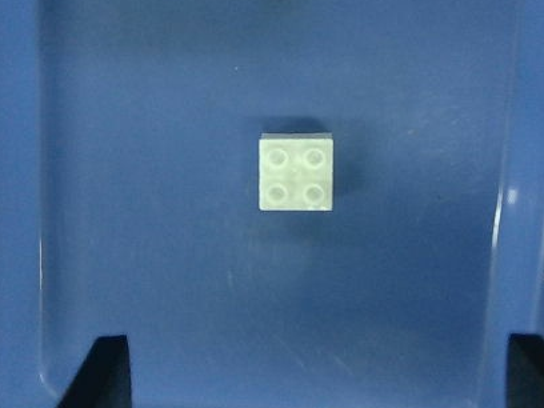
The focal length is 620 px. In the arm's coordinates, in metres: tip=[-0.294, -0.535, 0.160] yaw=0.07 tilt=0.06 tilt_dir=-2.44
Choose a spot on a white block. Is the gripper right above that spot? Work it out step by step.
White block: pixel (298, 162)
Spot straight below the gripper: (311, 199)
Offset right in the image ≈ -0.007 m
Offset up in the image ≈ 0.019 m
Image right, in the arm's axes = (cos(yaw), sin(yaw)) = (cos(0.07), sin(0.07)) = (0.998, 0.070)
Image up, in the arm's axes = (-sin(yaw), cos(yaw)) = (-0.070, 0.998)
Move = offset right × image right + offset up × image up = -0.007 × (0.998, 0.070) + 0.019 × (-0.070, 0.998) = (-0.008, 0.018) m
Goal = tip + move = (-0.294, -0.535) + (-0.008, 0.018) = (-0.302, -0.517) m
Distance to move = √((-0.008)² + 0.018²) = 0.01970 m
Lined up (within 0.02 m)? 0.01970 < 0.02, so yes
